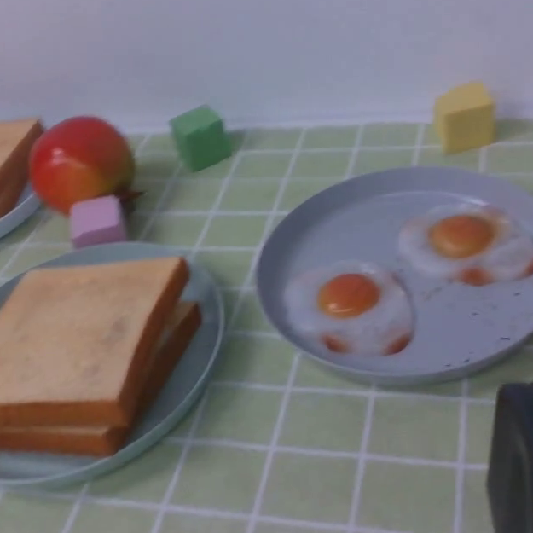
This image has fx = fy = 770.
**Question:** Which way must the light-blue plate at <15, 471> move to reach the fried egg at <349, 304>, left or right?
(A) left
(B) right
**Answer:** B

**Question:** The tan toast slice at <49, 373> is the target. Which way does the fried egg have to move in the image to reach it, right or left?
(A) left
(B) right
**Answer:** A

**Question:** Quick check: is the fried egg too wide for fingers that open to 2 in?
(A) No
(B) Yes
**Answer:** B

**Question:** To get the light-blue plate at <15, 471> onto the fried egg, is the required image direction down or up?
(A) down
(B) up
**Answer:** B

